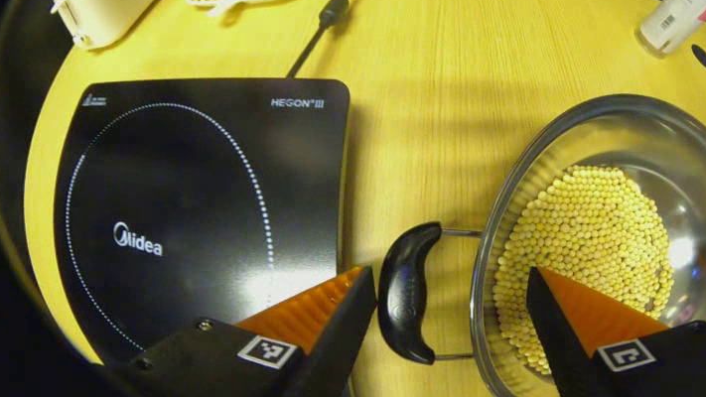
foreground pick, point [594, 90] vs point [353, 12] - Point [594, 90].
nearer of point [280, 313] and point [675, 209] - Point [280, 313].
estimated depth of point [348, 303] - 12.8 cm.
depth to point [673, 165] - 14.6 cm.
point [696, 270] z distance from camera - 13.9 cm.
